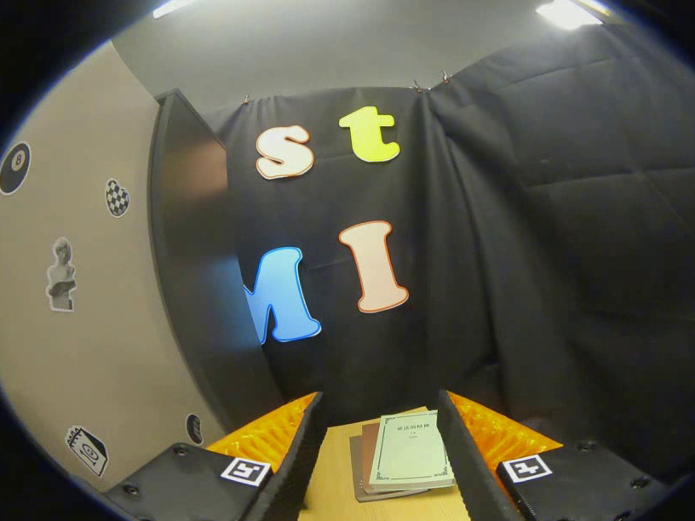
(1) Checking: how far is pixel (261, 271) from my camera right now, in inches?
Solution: 29.8 in
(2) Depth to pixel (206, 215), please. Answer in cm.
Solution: 44.3 cm
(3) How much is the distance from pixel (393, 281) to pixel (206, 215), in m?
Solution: 0.581 m
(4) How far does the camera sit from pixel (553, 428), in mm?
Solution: 475 mm
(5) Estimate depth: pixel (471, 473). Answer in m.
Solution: 0.062 m
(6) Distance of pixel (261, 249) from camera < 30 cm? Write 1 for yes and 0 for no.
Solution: 0
